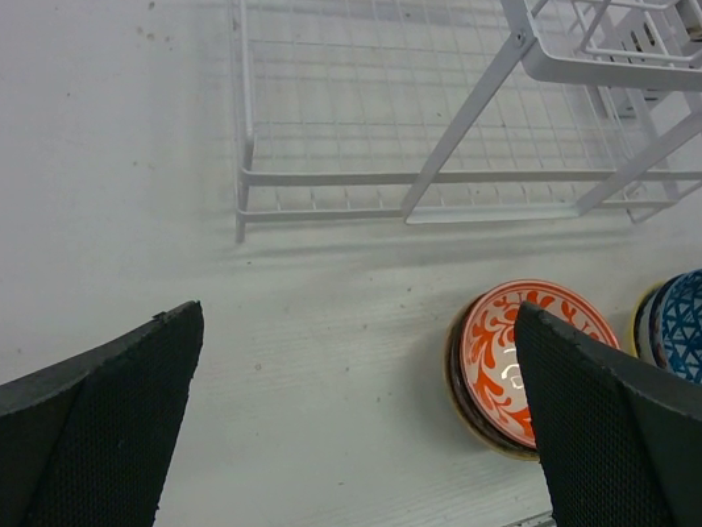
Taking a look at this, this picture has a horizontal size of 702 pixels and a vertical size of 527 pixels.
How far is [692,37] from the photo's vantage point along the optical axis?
0.444m

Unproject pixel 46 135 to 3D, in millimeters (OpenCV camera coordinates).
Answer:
(-236, -100, 409)

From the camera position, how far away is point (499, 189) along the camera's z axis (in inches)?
18.89

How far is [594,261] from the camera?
47.3 centimetres

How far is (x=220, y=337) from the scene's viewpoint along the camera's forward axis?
14.89 inches

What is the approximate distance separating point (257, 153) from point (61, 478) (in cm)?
37.5

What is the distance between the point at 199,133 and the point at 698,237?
50.3 centimetres

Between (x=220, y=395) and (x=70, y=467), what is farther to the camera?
(x=220, y=395)

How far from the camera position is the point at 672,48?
18.38 inches

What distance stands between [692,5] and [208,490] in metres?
0.556

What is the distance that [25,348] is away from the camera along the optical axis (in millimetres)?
351

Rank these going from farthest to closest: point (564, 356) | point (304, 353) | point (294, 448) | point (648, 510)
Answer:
point (304, 353), point (294, 448), point (564, 356), point (648, 510)

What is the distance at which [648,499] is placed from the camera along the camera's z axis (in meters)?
0.073

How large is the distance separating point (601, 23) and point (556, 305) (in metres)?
0.389

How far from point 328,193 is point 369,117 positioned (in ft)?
0.303

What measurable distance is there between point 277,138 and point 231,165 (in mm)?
48

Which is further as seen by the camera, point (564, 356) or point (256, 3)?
point (256, 3)

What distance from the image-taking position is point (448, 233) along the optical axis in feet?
1.479

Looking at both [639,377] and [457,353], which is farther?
[457,353]

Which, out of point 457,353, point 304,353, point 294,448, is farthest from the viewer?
point 304,353

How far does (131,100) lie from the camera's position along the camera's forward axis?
17.11 inches

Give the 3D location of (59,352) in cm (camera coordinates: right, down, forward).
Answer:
(-19.5, 6.0, 35.4)

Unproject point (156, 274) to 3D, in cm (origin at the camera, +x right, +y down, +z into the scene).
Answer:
(-14.3, 0.8, 38.6)
